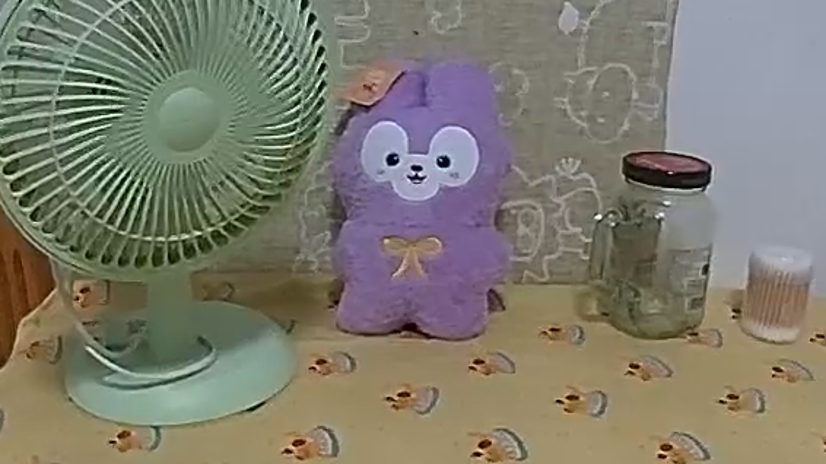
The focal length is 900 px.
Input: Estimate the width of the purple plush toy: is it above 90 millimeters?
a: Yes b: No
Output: a
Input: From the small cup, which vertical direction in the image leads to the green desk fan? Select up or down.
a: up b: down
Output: a
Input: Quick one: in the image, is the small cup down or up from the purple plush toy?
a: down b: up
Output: a
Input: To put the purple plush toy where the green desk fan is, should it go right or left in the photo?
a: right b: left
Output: b
